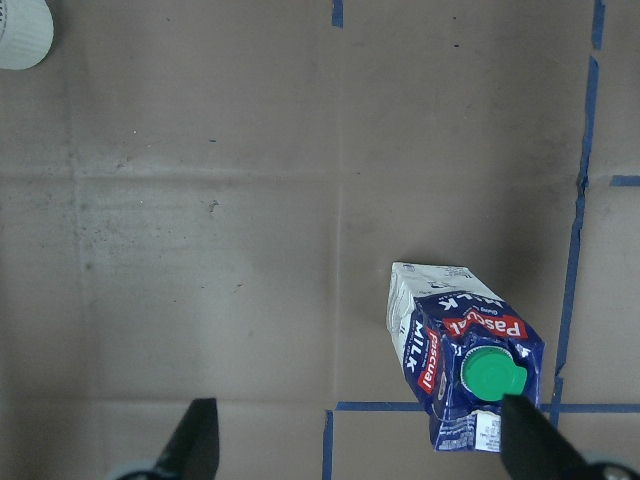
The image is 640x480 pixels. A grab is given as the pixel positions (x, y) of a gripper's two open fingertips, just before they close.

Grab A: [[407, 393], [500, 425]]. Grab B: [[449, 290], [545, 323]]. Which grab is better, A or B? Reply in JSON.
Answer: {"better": "A", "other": "slips"}

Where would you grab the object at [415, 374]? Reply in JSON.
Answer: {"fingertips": [[397, 363], [517, 395]]}

